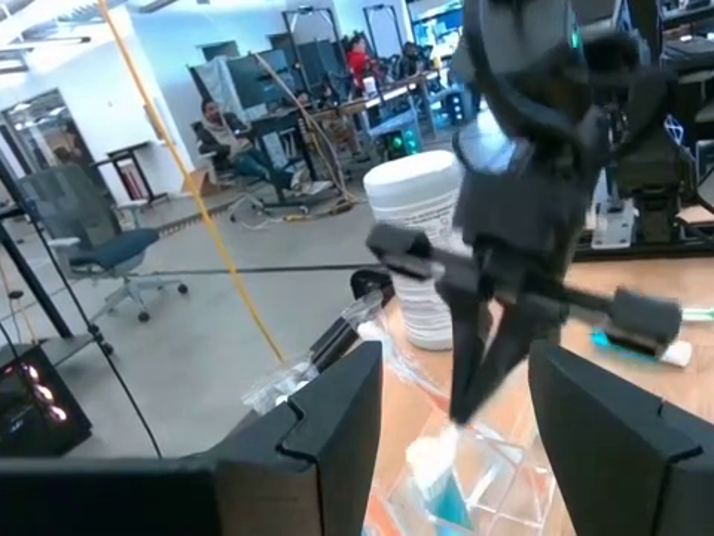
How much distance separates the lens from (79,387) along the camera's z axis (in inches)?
108.04

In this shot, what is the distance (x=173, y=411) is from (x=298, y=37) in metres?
3.996

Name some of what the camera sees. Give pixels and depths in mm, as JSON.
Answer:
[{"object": "holder", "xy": [448, 469], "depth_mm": 295}]

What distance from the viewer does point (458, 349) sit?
0.267 m

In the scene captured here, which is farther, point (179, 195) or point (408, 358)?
point (179, 195)

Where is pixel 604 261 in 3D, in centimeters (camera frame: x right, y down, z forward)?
(33.8, -0.9, 62.4)

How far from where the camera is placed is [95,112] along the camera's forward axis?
18.406 ft

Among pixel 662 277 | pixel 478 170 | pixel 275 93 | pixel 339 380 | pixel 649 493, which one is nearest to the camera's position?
pixel 649 493

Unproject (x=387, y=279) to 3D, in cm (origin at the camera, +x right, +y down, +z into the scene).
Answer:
(4.8, 1.7, 72.7)

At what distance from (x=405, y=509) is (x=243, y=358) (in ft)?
7.343

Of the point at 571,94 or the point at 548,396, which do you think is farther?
the point at 571,94

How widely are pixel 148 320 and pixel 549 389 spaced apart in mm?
3607

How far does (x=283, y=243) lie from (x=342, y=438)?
13.248 ft

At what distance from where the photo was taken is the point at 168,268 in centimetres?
421.4

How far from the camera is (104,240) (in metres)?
3.469

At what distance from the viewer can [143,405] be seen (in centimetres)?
237.9

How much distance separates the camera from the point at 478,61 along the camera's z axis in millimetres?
231

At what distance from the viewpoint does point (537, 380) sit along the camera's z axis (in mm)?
97
